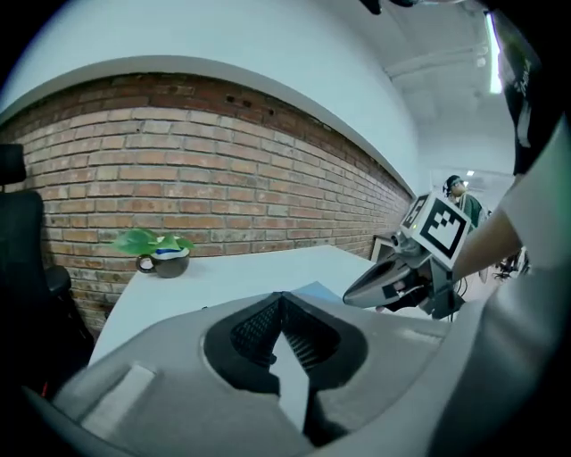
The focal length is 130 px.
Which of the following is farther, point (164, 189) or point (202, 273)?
point (164, 189)

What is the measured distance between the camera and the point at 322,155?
72.4cm

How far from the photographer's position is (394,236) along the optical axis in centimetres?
17.1

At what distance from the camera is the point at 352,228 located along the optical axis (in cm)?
101.1

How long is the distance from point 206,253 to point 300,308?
0.548 meters

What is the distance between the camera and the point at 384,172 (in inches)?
46.55

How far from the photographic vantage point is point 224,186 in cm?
50.7

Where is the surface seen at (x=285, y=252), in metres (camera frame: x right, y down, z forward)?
(0.014, 0.109, 0.558)

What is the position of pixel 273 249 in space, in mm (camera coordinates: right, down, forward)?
(-42, 118, 676)

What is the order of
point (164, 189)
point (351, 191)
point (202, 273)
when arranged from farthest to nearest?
point (351, 191) > point (164, 189) > point (202, 273)

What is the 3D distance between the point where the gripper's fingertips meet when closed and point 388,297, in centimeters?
13.4

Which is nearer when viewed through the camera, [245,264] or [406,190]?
[245,264]

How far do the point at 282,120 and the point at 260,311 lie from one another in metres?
0.749

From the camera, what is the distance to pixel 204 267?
35.3 centimetres

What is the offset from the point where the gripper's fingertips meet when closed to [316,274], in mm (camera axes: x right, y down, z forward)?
(97, 94, 281)

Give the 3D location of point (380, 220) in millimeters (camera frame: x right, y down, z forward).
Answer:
(1092, -58, 1301)

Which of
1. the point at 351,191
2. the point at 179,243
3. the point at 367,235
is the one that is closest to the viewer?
the point at 179,243

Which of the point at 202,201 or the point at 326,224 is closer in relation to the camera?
the point at 202,201

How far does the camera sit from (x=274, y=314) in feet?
0.302

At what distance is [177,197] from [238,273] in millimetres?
367

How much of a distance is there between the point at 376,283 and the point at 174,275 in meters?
0.411

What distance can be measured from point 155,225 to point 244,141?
485 mm

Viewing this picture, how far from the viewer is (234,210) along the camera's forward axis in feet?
1.786

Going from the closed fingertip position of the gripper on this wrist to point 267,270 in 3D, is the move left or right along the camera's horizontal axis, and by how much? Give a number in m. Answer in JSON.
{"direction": "left", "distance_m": 0.051}

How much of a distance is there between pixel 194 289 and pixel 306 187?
660 mm

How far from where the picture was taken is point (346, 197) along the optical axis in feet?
2.951

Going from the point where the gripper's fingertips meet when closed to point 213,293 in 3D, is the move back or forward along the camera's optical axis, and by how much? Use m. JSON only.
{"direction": "forward", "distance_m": 0.147}
